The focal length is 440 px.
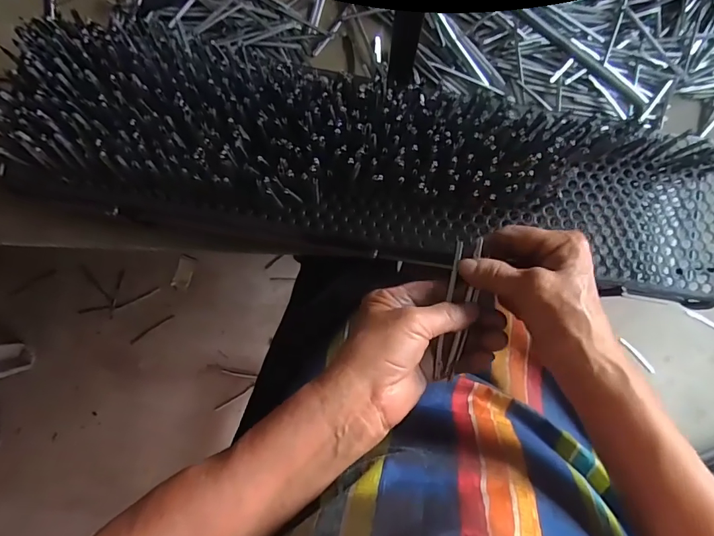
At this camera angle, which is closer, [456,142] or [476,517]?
[476,517]

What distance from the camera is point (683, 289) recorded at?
36.5 cm

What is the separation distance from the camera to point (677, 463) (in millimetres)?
256

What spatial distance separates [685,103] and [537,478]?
0.439 m

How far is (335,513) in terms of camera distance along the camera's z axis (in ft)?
0.873

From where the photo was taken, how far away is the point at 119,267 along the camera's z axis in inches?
38.38

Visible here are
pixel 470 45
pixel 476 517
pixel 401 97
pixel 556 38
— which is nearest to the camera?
pixel 476 517

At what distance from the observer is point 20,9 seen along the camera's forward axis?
0.485m

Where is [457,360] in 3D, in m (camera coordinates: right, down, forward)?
(0.076, 0.069, 0.327)

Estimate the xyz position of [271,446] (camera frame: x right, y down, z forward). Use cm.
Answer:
(-5.1, 10.8, 27.1)

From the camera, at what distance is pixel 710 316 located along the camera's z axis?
98.3 cm

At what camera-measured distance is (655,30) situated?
46.7 centimetres

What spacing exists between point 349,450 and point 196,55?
1.028 feet

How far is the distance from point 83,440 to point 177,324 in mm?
300

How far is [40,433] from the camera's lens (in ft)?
3.070

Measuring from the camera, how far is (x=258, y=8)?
1.560 feet

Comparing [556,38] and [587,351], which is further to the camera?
[556,38]

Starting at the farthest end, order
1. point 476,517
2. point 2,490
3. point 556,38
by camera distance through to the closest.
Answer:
1. point 2,490
2. point 556,38
3. point 476,517

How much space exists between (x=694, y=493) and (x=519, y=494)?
0.101 metres

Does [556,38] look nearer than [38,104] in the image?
Yes

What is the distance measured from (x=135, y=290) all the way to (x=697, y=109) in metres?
1.006

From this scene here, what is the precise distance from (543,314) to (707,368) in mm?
1003

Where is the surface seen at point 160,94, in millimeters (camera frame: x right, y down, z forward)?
(-147, -132, 351)
